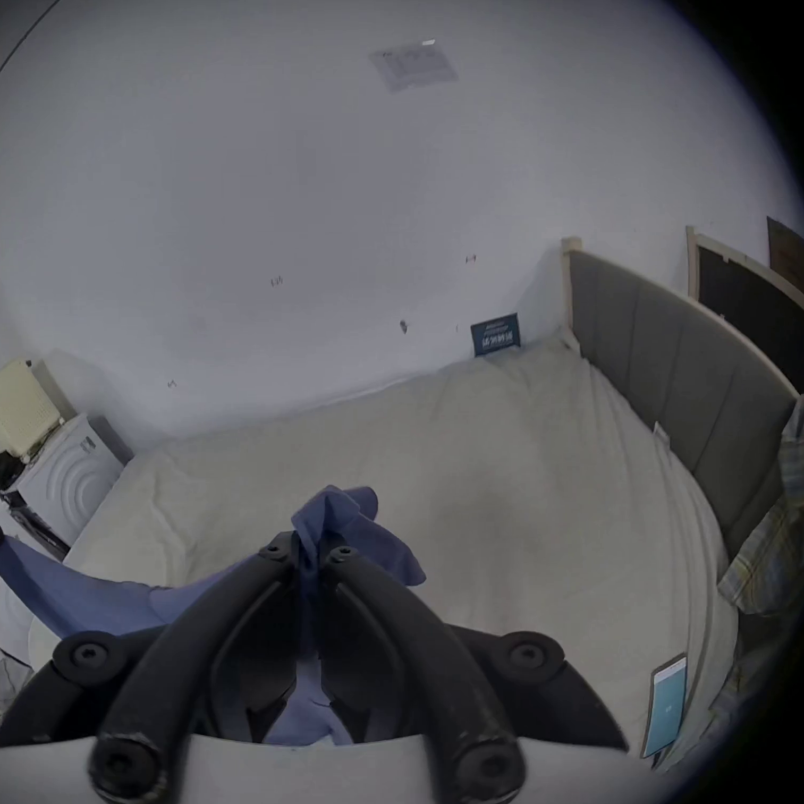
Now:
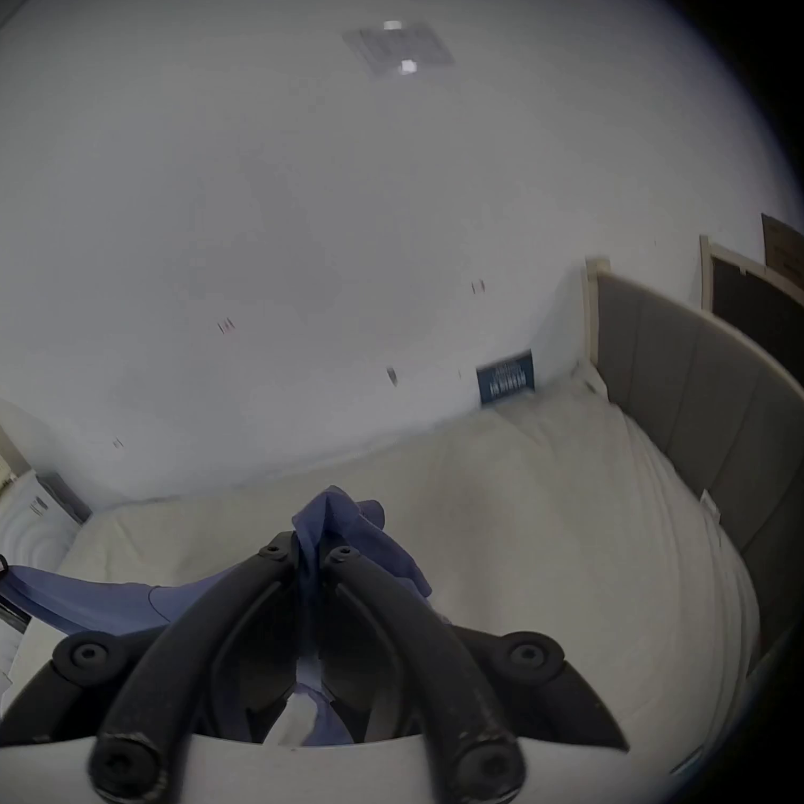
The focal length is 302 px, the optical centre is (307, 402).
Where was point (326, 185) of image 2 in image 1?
[356, 181]
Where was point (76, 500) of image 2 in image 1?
[121, 442]
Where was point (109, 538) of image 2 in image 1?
[156, 465]
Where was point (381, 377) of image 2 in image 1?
[394, 328]
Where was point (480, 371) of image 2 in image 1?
[474, 327]
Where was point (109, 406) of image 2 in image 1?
[168, 350]
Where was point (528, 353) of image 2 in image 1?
[514, 315]
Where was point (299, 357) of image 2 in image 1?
[332, 309]
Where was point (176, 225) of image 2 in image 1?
[240, 205]
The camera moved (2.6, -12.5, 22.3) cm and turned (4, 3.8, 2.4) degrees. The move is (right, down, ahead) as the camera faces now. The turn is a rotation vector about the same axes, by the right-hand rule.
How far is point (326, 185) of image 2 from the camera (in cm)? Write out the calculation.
Same point in image 1: (356, 181)
Lens distortion: too large to triangulate
Depth by eye ~ 53.6 cm
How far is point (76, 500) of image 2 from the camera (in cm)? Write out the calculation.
Same point in image 1: (121, 442)
Lens distortion: too large to triangulate
Depth by eye ~ 125.4 cm
